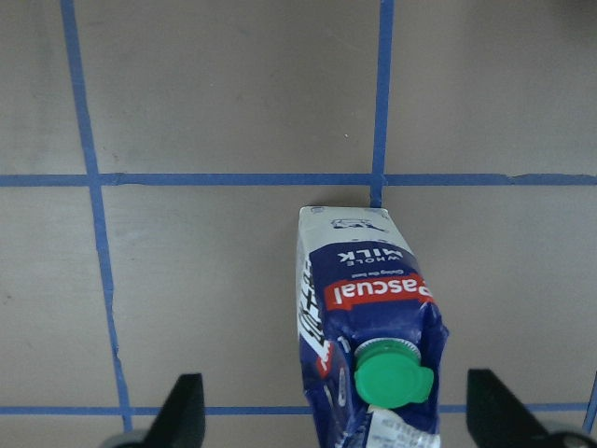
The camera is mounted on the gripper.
### How wide is the ribbed green plastic cap where the fingers would close on it?
35 millimeters

### Depth estimate for the ribbed green plastic cap, please.
198 millimeters

